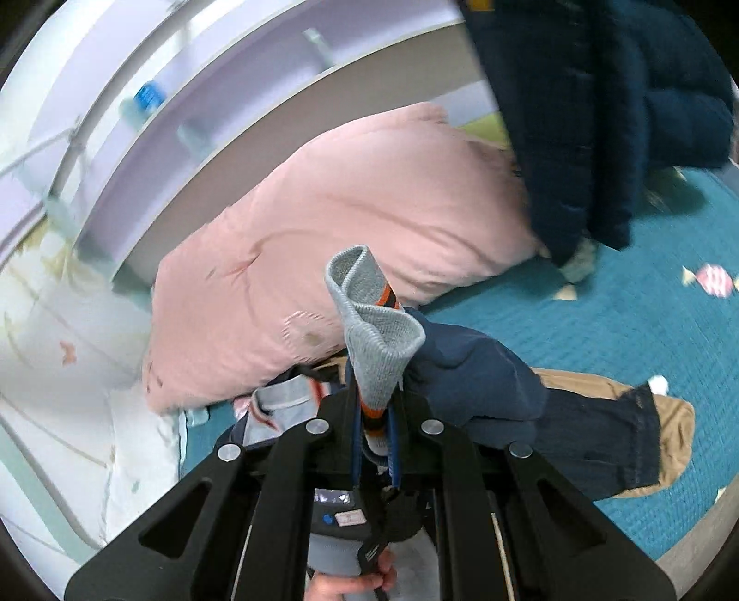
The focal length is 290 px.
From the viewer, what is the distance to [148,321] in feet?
3.431

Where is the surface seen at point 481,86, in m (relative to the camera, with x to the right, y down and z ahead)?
(0.390, -0.757, 0.717)

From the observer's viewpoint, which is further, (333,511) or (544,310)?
(544,310)

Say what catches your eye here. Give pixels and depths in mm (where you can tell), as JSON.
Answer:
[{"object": "dark puffer jacket", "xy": [601, 116]}, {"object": "navy sleeve", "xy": [467, 370], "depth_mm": 164}]

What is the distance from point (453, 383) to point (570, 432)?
22.5cm

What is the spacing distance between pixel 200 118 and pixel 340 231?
723 millimetres

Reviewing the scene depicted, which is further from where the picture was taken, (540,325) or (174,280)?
(174,280)

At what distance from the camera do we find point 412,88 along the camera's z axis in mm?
703

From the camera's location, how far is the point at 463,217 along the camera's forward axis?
0.350m

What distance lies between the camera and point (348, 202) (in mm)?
388

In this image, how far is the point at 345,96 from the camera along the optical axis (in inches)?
27.10

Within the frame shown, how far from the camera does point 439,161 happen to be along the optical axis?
0.370 meters

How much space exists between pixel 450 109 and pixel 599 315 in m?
0.818

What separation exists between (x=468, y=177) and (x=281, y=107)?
64.8 centimetres

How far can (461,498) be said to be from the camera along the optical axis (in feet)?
0.163

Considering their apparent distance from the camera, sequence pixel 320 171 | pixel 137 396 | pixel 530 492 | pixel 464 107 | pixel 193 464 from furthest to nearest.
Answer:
pixel 464 107
pixel 137 396
pixel 193 464
pixel 320 171
pixel 530 492

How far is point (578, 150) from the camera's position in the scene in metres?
0.172

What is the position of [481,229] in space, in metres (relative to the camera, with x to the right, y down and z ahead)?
(0.150, -0.099, 0.350)
